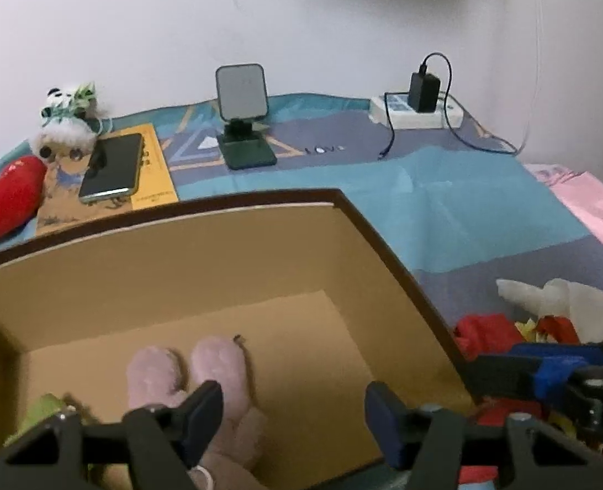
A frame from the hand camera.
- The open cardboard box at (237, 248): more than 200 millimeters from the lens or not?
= yes
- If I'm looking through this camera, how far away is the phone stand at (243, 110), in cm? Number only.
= 53.1
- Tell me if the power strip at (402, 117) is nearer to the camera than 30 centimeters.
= no
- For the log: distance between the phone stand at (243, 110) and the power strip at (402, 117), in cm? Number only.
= 27.1
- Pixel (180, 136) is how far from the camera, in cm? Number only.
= 60.1
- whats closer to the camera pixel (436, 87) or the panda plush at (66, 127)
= panda plush at (66, 127)
